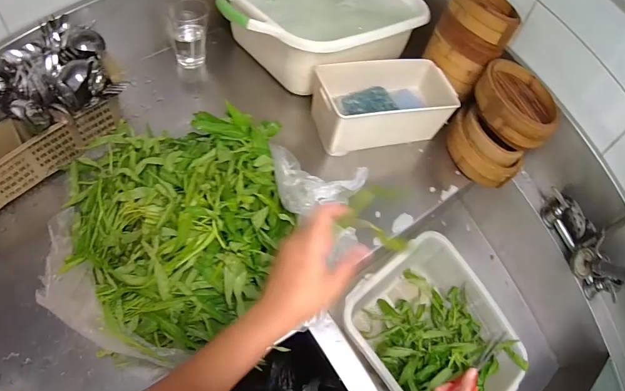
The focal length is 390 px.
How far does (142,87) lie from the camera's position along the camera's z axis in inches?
28.62

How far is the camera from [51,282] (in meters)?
0.450

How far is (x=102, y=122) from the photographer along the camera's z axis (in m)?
0.596

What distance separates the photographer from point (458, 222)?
968mm

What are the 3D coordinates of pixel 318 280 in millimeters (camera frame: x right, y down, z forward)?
(7, 83, 375)

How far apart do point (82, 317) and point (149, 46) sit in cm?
62.2

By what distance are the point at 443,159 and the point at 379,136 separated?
16.9cm

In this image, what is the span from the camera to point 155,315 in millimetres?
427

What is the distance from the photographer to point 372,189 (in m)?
0.723

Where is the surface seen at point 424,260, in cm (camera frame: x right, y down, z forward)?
(26.1, 13.9, 85.3)

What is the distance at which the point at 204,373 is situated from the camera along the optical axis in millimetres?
340

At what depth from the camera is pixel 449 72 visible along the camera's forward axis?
739 millimetres

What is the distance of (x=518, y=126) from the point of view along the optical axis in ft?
2.086

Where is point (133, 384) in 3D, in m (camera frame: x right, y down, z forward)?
(-0.249, 0.269, 0.459)

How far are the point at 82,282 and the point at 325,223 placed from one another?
0.345m
